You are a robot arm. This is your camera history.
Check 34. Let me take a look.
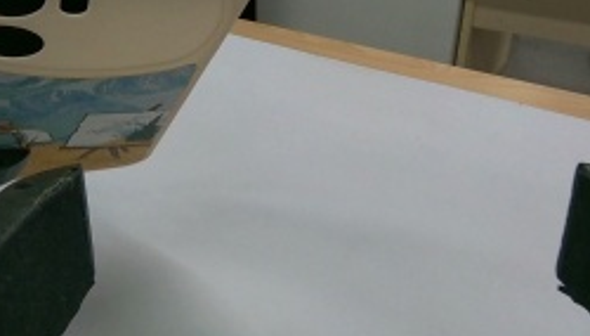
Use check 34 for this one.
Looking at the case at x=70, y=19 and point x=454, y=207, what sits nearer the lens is the case at x=70, y=19.
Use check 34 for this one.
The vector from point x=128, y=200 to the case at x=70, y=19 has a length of 206 mm.
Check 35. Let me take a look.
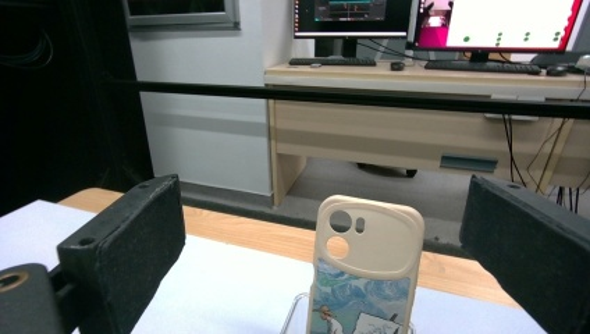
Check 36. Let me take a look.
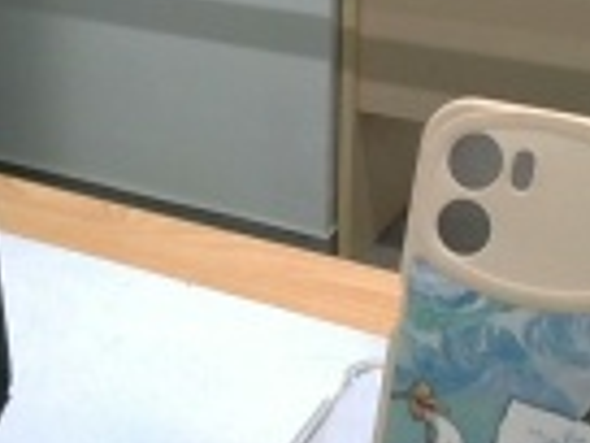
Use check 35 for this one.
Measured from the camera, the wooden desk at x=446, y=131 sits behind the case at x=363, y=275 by 1038 mm.
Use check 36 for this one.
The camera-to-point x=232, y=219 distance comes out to 1827 mm.
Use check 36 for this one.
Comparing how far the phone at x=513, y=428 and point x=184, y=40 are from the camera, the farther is point x=184, y=40.
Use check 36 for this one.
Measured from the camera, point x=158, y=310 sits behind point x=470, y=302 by 197 mm.
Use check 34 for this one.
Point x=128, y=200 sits 326 mm from the camera.
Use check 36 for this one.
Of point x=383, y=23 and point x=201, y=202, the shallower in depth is point x=383, y=23.
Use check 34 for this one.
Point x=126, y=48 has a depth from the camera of 151 mm.
